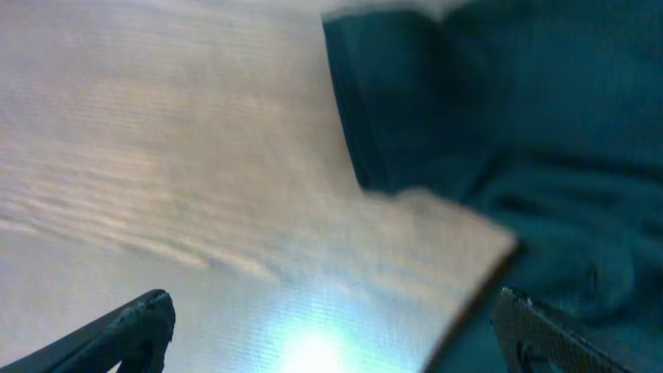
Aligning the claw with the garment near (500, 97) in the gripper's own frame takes 13 centimetres right and 2 centimetres up.
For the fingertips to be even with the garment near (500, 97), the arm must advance 19 centimetres.
